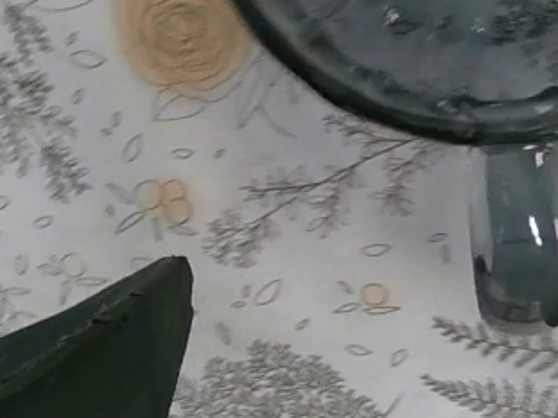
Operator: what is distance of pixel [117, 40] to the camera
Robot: about 20.0 cm
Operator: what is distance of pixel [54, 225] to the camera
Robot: about 22.6 cm
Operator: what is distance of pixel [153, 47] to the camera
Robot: about 19.8 cm
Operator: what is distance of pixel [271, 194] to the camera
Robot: about 20.2 cm
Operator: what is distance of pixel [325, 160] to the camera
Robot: about 19.5 cm
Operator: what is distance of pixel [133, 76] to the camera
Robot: about 20.2 cm
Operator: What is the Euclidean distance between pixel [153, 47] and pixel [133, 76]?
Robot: about 1.0 cm
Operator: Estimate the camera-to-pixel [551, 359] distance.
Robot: about 19.5 cm
